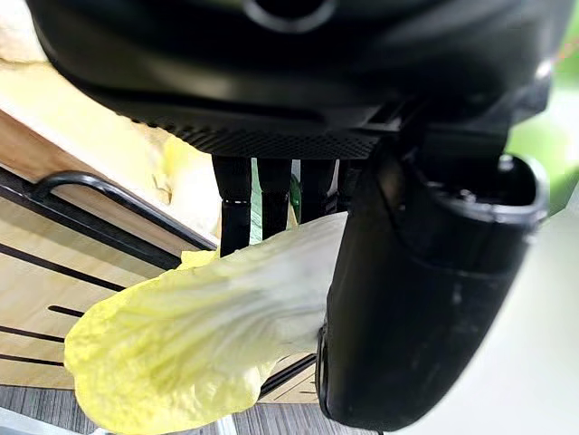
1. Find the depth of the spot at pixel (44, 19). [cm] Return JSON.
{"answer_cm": 4.1}
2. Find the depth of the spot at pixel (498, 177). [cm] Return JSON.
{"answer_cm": 5.3}
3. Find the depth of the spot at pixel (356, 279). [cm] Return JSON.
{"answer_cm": 6.1}
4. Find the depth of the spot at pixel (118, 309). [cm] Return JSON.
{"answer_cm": 13.4}
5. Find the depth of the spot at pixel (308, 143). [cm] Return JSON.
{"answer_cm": 7.9}
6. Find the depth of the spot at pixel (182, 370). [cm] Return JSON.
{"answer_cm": 12.5}
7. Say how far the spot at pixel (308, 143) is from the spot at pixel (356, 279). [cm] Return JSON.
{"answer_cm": 4.2}
